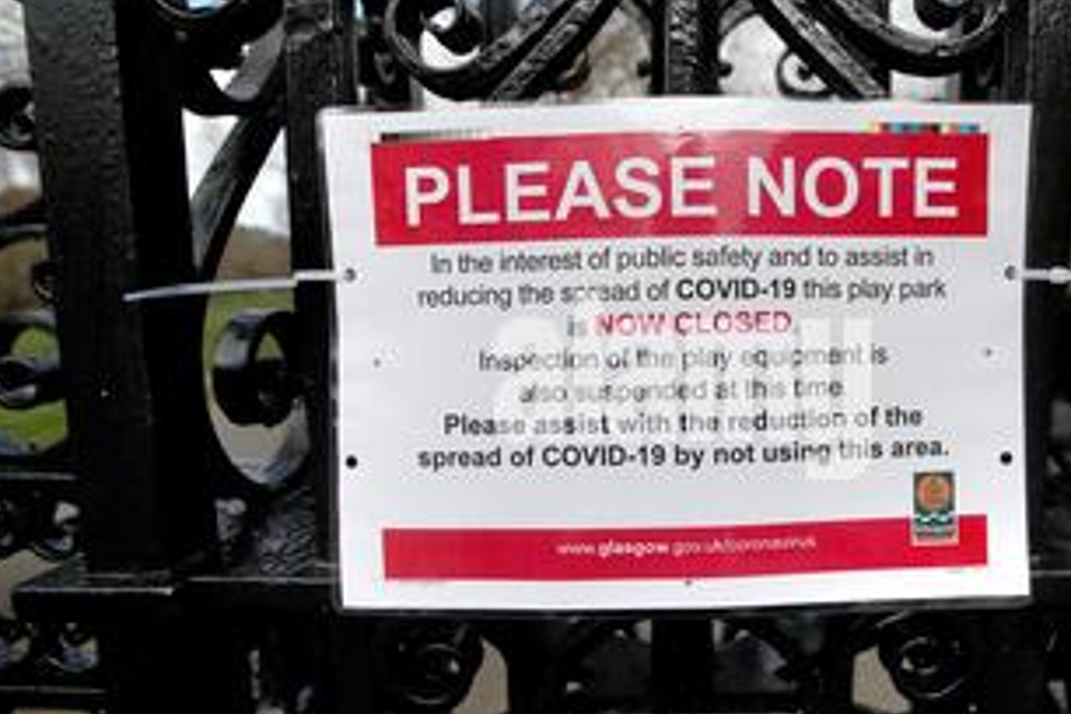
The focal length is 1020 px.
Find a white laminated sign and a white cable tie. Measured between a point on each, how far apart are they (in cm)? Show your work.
White laminated sign: pixel (680, 351), depth ≈ 44.0 cm
White cable tie: pixel (232, 285), depth ≈ 45.1 cm
Offset in the image plane ≈ 20.0 cm
Depth offset = 45.1 - 44.0 = 1.1 cm
Total distance = √(offset in the image plane² + depth offset²) = √(20.0² + 1.1²) = 20.0 cm
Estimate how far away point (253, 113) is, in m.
0.48
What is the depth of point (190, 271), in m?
0.47
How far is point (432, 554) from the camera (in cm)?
45.6
